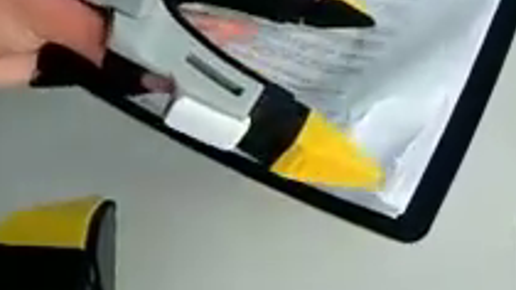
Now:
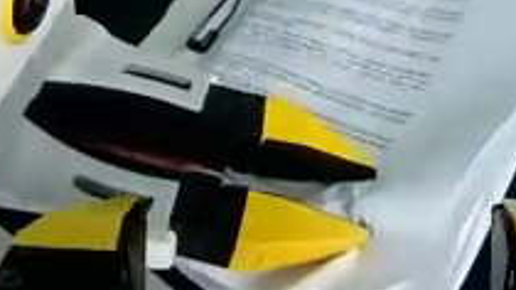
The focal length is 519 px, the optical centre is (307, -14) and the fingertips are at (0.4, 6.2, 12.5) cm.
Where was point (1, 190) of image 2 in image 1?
[140, 41]
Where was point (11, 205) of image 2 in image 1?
[140, 57]
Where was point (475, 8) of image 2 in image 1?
out of view
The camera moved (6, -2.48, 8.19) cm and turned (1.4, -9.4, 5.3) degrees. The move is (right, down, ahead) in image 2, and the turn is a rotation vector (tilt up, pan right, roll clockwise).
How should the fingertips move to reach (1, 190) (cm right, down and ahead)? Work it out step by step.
In image 1: (140, 41)
Lens distortion: too large to triangulate
Depth: about 13.1 cm
Right of the camera: about -9.5 cm
Down from the camera: about 6.3 cm
Offset = (right, down, depth) - fingertips = (-9.5, 6.3, 13.1) - (0.4, 6.2, 12.5) = (-9.9, 0.1, 0.6) cm
Between the fingers? no
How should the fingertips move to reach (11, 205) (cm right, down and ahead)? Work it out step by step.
In image 1: (140, 57)
Lens distortion: too large to triangulate
Depth: about 13.2 cm
Right of the camera: about -9.2 cm
Down from the camera: about 6.8 cm
Offset = (right, down, depth) - fingertips = (-9.2, 6.8, 13.2) - (0.4, 6.2, 12.5) = (-9.6, 0.6, 0.7) cm
Between the fingers? no
